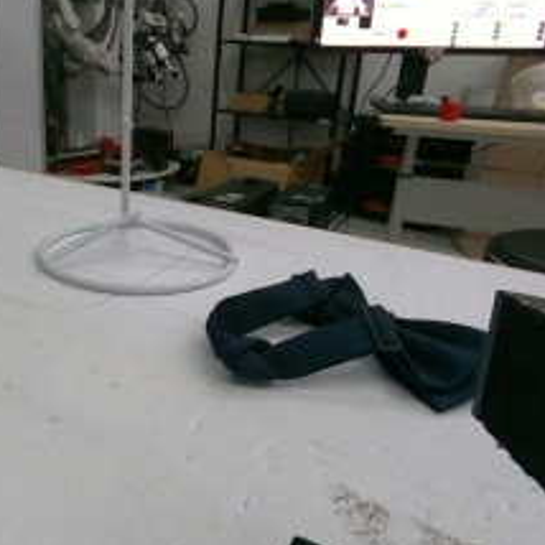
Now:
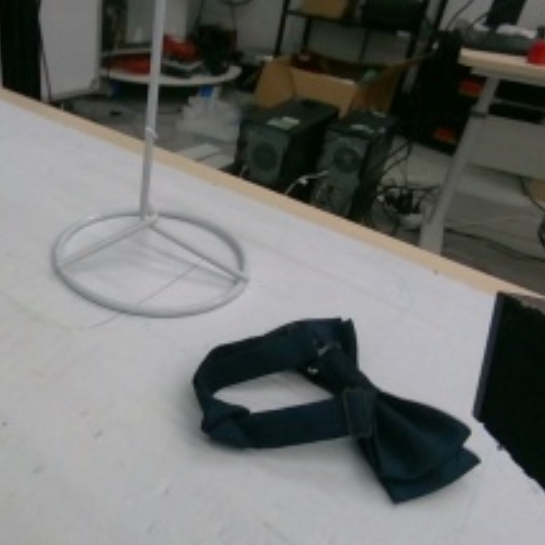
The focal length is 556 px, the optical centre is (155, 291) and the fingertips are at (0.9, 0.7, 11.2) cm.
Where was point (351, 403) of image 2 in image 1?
[374, 320]
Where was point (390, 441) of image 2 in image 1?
[419, 357]
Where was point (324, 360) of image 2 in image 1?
[334, 301]
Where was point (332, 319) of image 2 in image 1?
[330, 278]
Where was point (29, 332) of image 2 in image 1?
[21, 314]
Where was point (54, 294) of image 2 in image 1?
[43, 285]
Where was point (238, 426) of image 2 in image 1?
[261, 357]
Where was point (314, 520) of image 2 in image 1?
[362, 434]
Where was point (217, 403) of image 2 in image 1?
[235, 338]
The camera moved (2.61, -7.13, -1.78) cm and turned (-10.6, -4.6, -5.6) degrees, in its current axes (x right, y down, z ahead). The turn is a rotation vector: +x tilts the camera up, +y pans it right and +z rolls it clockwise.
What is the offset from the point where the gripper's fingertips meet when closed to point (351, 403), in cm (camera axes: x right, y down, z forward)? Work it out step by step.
In image 1: (374, 320)
Lens distortion: small
Without the rotation = (374, 320) rotated by (10.6, 4.6, 5.6) degrees = (429, 240)
Disparity in y = 240 - 403 = -163 px
Pixels from centre = 240 - 291 = -51 px
Depth = (focal length × move down - pixels from centre × move ahead) / disparity = (556 × (-7.13) - (-51) × (-1.78)) / (-163) = (-3964.28 - 90.78) / (-163) = -4055.06 / (-163) = 24.9 cm
Right of the camera = (x - centre x) × depth / focal length = (351 - 155) × 24.9 / 556 = 8.8 cm
Down from the camera = (y - centre y) × depth / focal length = (403 - 291) × 24.9 / 556 = 5.0 cm
From the fingertips = (right, down, depth) - fingertips = (8.8, 5.0, 24.9) - (0.9, 0.7, 11.2) = (7.9, 4.3, 13.7) cm
Between the fingers? no
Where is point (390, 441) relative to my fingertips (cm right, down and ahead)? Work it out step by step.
In image 1: (419, 357)
Lens distortion: small
Without the rotation = (419, 357) rotated by (10.6, 4.6, 5.6) degrees = (470, 283)
Disparity in y = 283 - 441 = -158 px
Pixels from centre = 283 - 291 = -8 px
Depth = (focal length × move down - pixels from centre × move ahead) / disparity = (556 × (-7.13) - (-8) × (-1.78)) / (-158) = (-3964.28 - 14.24) / (-158) = -3978.52 / (-158) = 25.2 cm
Right of the camera = (x - centre x) × depth / focal length = (390 - 155) × 25.2 / 556 = 10.7 cm
Down from the camera = (y - centre y) × depth / focal length = (441 - 291) × 25.2 / 556 = 6.8 cm
From the fingertips = (right, down, depth) - fingertips = (10.7, 6.8, 25.2) - (0.9, 0.7, 11.2) = (9.8, 6.1, 14.0) cm
Between the fingers? no
